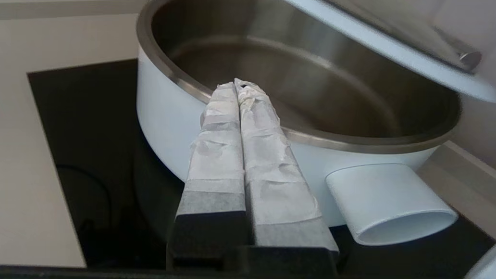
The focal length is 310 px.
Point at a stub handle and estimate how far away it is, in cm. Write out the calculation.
Pixel: (388, 202)
Edges: (384, 164), (401, 242)
Apparent span = √((401 - 384)² + (242 - 164)²) = 80 px
Physical span ≈ 5.2 cm
Depth = focal length × physical span / apparent span = 310 × 5.2 / 80 = 20.1 cm
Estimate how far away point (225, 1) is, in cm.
45.1
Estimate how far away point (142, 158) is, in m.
0.301
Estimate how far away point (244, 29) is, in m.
0.478
